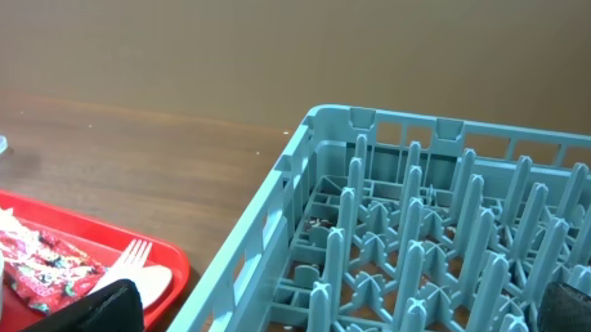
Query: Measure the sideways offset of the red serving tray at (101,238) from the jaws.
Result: Left 21.9 cm
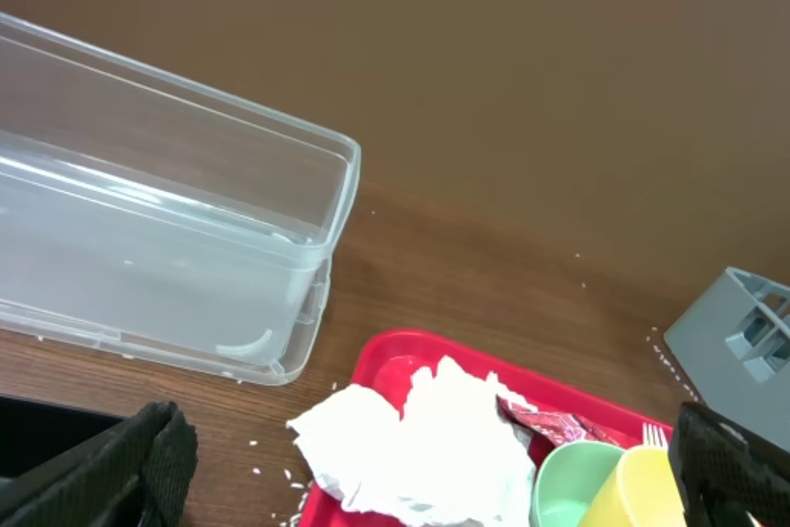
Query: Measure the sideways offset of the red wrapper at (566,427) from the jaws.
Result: Right 9.1 cm
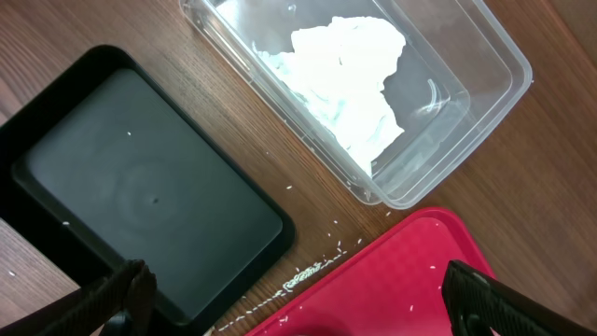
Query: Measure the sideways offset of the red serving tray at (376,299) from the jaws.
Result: Right 9.3 cm
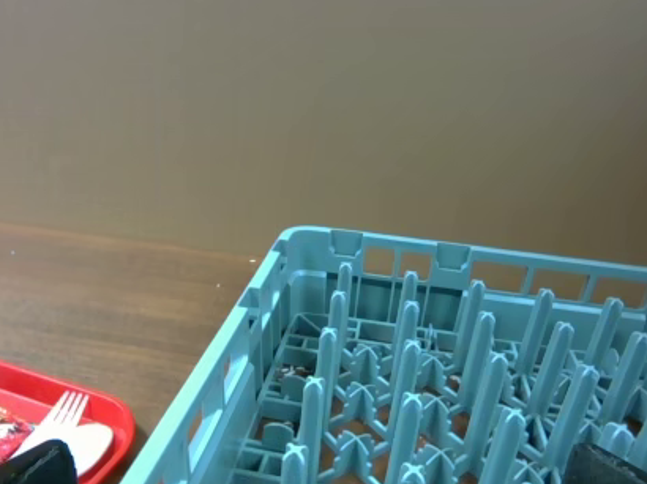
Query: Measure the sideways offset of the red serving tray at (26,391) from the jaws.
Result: Left 21.9 cm
